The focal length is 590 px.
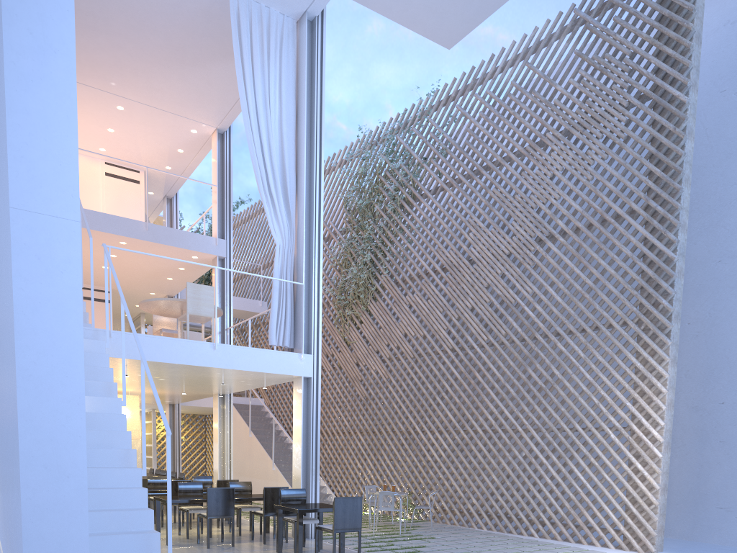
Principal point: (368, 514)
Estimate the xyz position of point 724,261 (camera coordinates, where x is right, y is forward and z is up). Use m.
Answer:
(2.84, 4.72, 2.02)

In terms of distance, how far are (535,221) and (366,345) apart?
227cm

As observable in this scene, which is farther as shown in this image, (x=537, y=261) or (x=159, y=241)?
(x=159, y=241)

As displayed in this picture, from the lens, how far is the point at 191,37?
4.43m

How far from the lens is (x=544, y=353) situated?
6.24 meters

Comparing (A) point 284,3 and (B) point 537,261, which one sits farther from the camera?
(B) point 537,261

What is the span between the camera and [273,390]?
8173mm

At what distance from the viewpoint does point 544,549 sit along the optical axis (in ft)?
14.3

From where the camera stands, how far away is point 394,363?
633cm

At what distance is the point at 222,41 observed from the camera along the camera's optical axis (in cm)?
446

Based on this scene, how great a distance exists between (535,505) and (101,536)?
3556 millimetres

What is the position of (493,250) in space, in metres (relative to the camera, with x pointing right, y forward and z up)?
(1.10, 5.19, 2.32)

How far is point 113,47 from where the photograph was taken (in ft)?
15.0

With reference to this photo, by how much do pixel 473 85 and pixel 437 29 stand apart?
3.09ft

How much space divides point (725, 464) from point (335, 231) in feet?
16.3

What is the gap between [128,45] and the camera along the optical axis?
14.9ft

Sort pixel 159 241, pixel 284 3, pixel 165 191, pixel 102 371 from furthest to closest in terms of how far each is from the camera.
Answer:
pixel 165 191
pixel 159 241
pixel 284 3
pixel 102 371

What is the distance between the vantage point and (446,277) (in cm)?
563

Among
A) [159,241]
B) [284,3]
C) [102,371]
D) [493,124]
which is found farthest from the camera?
[159,241]

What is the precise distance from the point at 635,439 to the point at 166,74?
4.79 meters

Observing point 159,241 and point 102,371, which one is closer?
point 102,371

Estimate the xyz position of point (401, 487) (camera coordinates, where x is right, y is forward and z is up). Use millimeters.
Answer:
(351, 6350, 296)

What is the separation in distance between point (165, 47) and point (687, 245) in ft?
14.6
